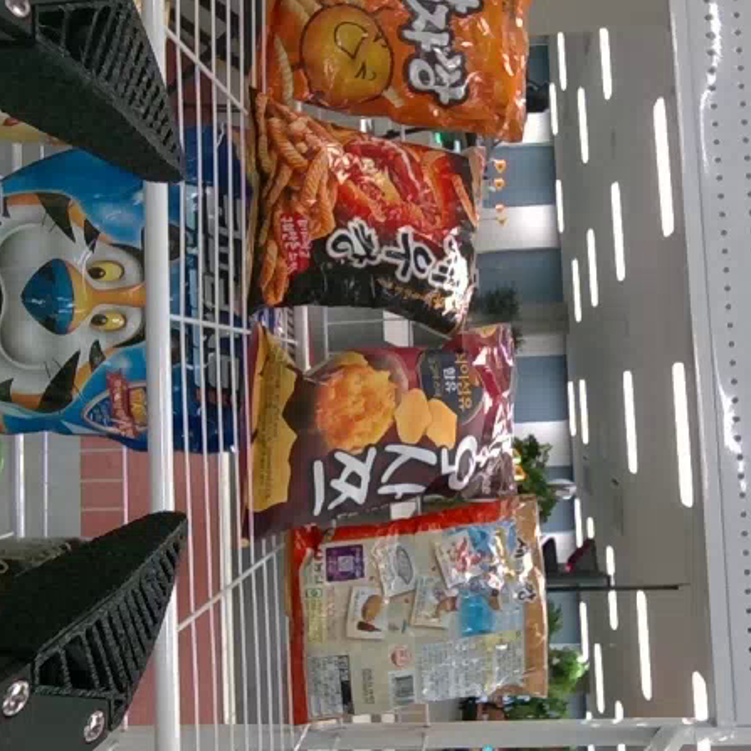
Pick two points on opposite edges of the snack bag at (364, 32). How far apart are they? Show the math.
Actual size ≈ 21.9 cm
Opposite edges: (267, 19), (527, 56)
Apparent size = √((527 - 267)² + (56 - 19)²) = 263 px
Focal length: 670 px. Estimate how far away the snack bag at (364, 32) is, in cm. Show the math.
Depth = focal length · actual size / apparent size = 670 · 21.9 / 263 = 55.8 cm
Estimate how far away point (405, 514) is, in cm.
54.9
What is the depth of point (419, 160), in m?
0.526
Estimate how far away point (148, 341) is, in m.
0.341
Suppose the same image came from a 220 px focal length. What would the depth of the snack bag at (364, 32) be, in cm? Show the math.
Depth = focal length · actual size / apparent size = 220 · 21.9 / 263 = 18.3 cm
